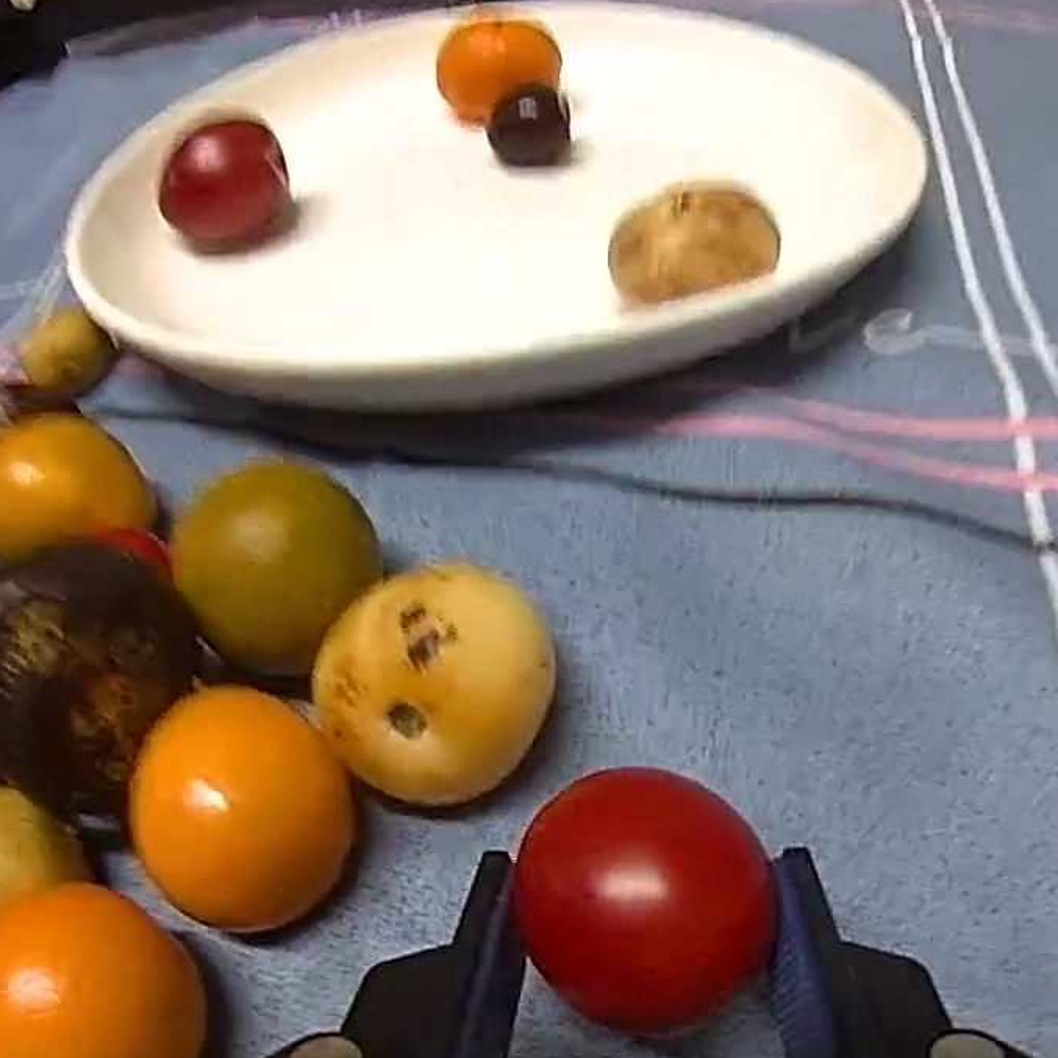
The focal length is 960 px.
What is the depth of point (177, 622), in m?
0.145
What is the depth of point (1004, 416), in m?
0.205
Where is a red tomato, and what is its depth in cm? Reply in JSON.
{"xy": [644, 899], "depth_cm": 10.3}
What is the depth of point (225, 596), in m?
0.152
